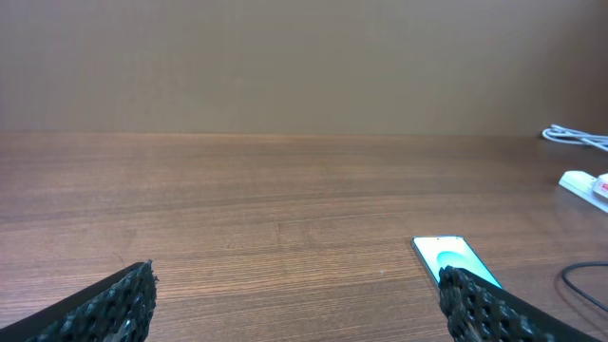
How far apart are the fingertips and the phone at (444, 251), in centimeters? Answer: Roughly 32 centimeters.
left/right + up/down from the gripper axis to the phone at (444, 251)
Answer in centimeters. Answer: Right 17 centimeters, down 17 centimeters.
